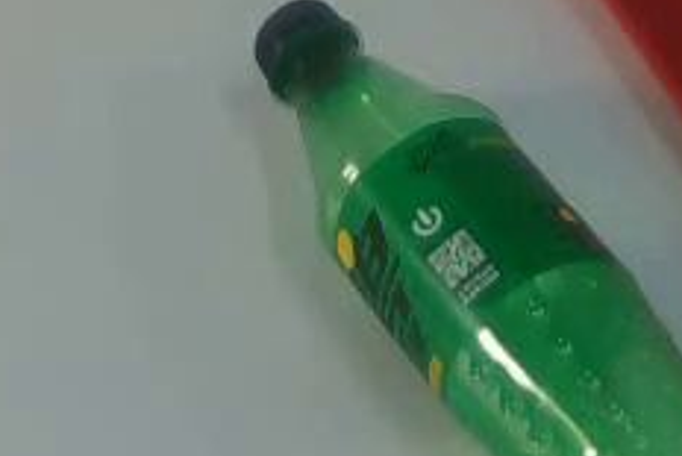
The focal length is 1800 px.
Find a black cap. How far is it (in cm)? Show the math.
Position in the image: (307, 22)
Opposite edges: (260, 69), (335, 13)
Size in pixels = sqrt((335 - 260)**2 + (69 - 13)**2) = 94 px
Physical size ~ 2.8 cm
Depth = focal length * physical size / size in pixels = 1800 * 2.8 / 94 = 53.6 cm
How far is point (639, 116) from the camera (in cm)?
56.0
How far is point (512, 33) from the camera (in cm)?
58.7
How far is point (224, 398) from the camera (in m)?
0.494
